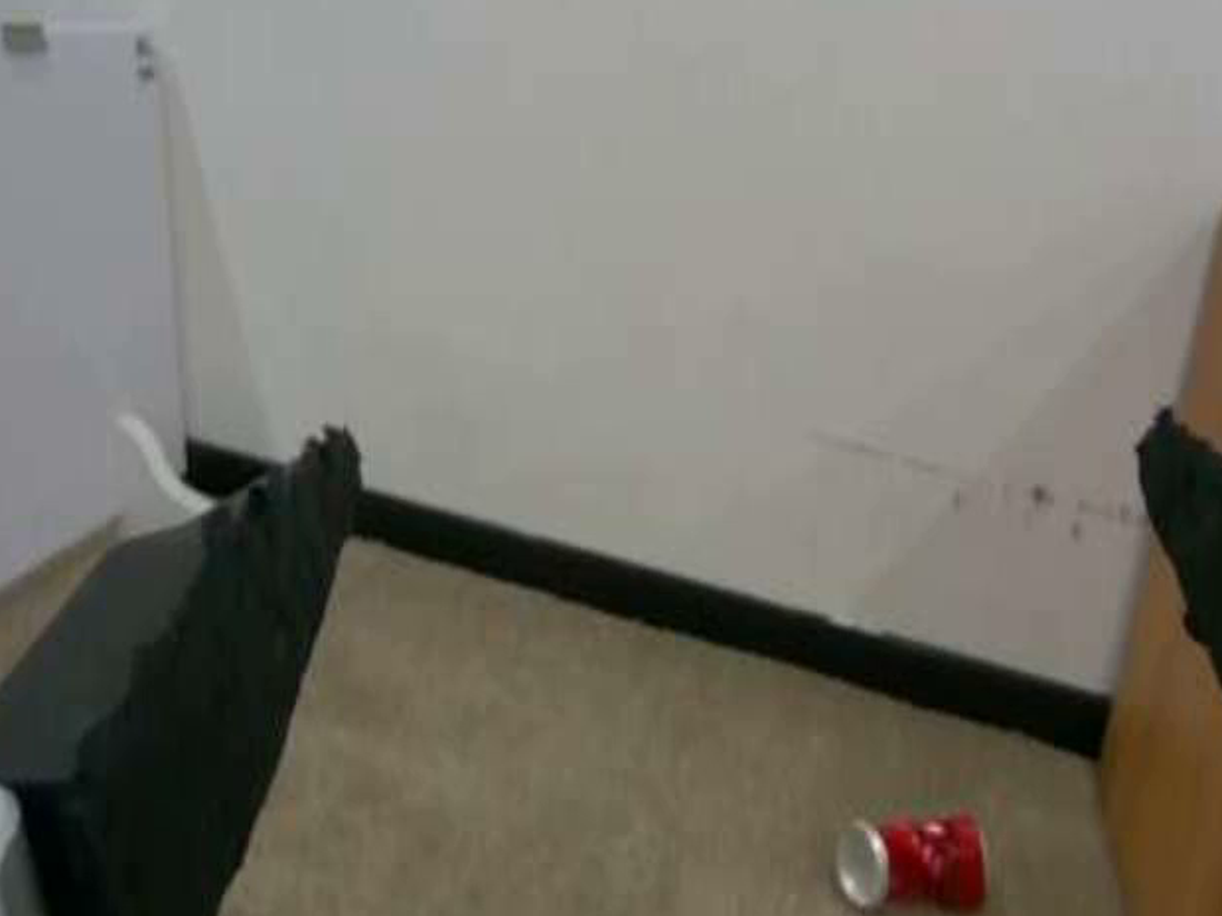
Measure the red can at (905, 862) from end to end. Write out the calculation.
Physical size ≈ 12.0 cm
Endpoints: (836, 862), (984, 862)
Size in pixels = 984 - 836 = 148 px
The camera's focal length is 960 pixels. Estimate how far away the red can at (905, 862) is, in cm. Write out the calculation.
Depth = focal length * physical size / size in pixels = 960 * 12.0 / 148 = 77.8 cm
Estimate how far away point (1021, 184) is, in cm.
87.1
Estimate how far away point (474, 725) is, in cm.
89.8
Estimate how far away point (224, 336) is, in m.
1.120
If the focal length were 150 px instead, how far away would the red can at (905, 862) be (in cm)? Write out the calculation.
Depth = focal length * physical size / size in pixels = 150 * 12.0 / 148 = 12.2 cm
